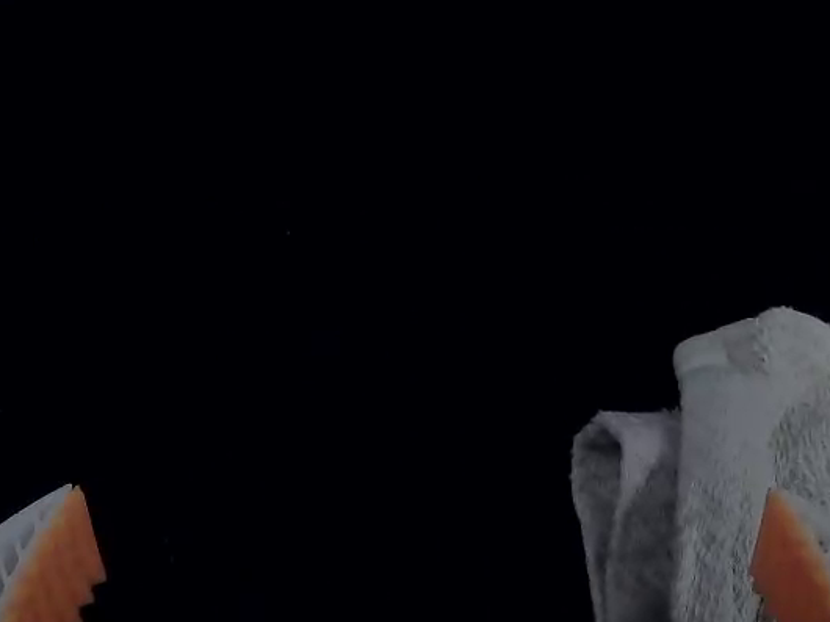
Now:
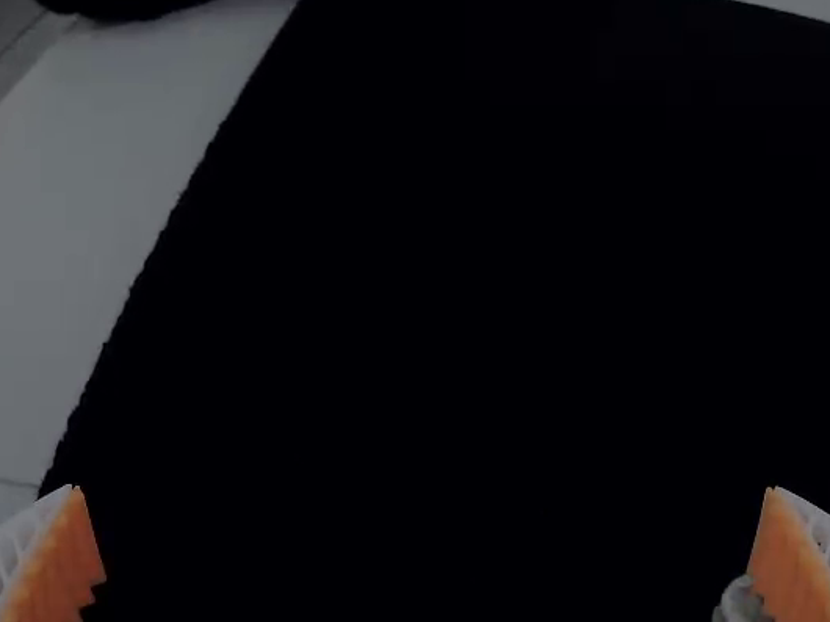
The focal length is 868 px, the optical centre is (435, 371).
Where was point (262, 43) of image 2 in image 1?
out of view
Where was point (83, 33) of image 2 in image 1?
out of view
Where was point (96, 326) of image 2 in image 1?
out of view
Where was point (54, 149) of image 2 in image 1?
out of view
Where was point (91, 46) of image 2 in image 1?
out of view
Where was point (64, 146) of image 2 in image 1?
out of view
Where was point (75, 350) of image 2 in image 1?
out of view
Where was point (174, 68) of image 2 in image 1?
out of view
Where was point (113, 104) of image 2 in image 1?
out of view
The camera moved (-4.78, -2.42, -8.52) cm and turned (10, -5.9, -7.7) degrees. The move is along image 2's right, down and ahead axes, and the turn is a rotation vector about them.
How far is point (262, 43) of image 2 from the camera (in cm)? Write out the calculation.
Same point in image 1: out of view, so can't triangulate
Estimated depth ≈ 58.1 cm
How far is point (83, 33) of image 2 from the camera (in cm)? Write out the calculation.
Same point in image 1: out of view, so can't triangulate
Estimated depth ≈ 61.9 cm
